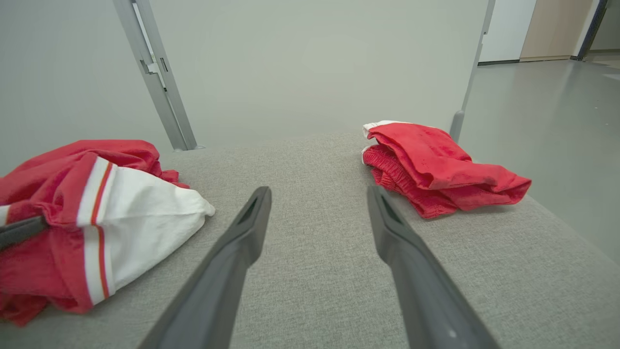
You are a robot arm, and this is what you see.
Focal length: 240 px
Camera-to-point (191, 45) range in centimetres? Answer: 61.7
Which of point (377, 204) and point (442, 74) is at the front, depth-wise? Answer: point (377, 204)
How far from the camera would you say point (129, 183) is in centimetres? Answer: 20.9
